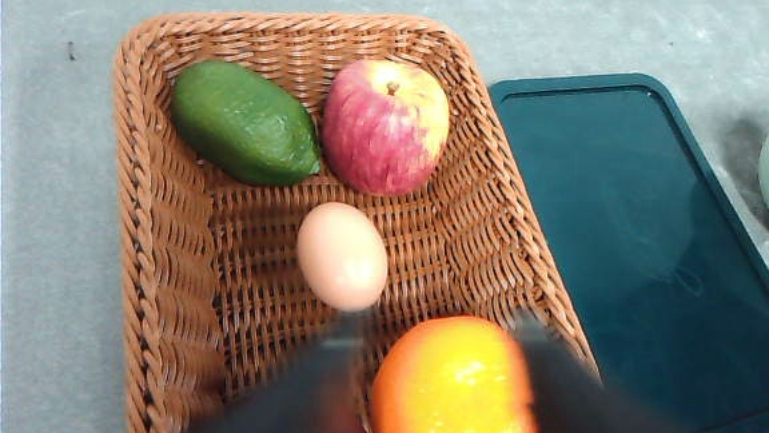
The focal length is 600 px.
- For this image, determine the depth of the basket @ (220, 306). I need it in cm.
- 30.9 cm
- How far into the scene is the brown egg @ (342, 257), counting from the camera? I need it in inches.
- 11.7 in
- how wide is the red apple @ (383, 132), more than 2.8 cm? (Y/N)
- Y
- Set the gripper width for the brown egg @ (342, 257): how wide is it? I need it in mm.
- 42 mm
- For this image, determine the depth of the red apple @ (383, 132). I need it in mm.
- 312 mm
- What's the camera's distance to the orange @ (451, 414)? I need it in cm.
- 25.2 cm
